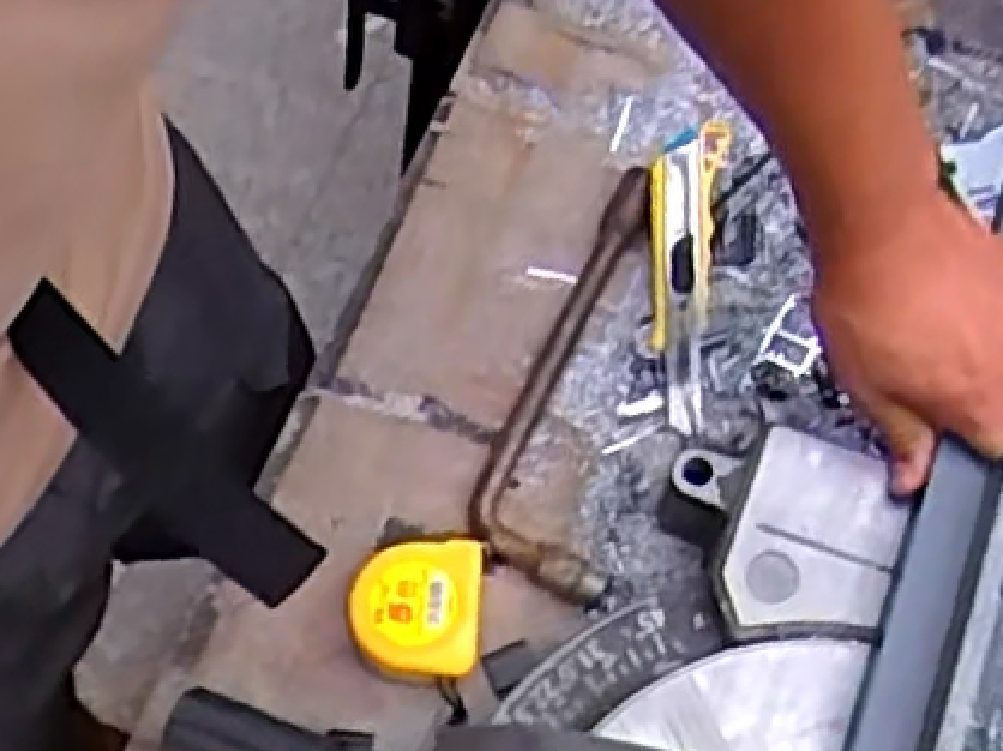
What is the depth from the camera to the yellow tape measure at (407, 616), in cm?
74.0
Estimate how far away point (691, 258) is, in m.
0.814
